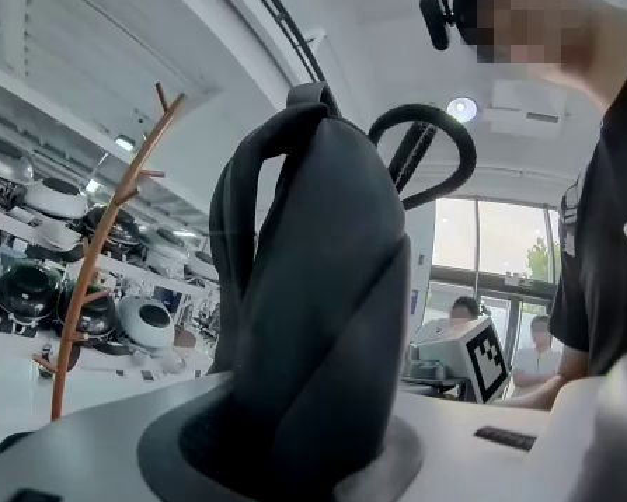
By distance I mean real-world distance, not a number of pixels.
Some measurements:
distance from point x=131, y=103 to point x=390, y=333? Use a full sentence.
Point x=131, y=103 and point x=390, y=333 are 106.0 inches apart.
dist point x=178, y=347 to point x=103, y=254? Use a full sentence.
Between point x=178, y=347 and point x=103, y=254, the distance is 33.3 inches.
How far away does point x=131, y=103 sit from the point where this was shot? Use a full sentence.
From where the picture was taken, point x=131, y=103 is about 55.4 inches away.
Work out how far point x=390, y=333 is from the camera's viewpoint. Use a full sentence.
Along the camera's viewing axis, point x=390, y=333 is 2.7 inches out.
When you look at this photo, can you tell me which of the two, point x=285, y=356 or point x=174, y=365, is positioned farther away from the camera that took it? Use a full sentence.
Of the two, point x=285, y=356 and point x=174, y=365, the farther is point x=174, y=365.
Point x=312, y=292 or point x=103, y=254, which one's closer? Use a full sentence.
From the camera's viewpoint, the closer of point x=103, y=254 and point x=312, y=292 is point x=312, y=292.
